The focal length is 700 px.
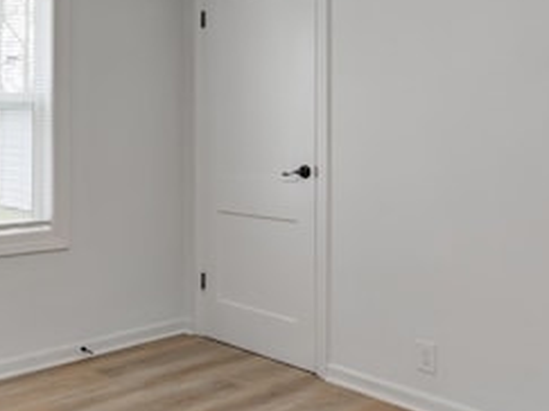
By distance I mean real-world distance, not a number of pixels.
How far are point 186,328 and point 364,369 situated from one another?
1.26 m

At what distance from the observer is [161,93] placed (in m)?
4.15

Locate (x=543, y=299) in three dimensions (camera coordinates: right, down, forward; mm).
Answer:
(1010, 344, 3040)

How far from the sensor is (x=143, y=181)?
4118mm

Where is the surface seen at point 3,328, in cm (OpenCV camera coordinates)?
(-136, 62, 345)

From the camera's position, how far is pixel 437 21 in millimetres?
3208

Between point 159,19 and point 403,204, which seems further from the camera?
point 159,19

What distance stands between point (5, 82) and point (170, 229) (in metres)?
1.40

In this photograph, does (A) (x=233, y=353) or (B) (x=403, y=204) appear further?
(A) (x=233, y=353)

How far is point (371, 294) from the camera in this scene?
141 inches

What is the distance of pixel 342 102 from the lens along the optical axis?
3.58 m

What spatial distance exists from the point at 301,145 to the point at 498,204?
1040 millimetres

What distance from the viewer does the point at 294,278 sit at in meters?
3.88

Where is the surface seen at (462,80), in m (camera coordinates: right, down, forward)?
(0.78, -0.55, 3.16)

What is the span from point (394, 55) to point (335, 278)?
1142 millimetres

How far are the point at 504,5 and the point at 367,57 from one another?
672 millimetres

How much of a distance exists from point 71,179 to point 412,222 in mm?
1736

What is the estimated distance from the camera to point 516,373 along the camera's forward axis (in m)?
3.14

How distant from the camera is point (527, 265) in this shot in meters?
3.07

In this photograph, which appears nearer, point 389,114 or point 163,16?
point 389,114

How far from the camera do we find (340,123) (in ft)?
11.8
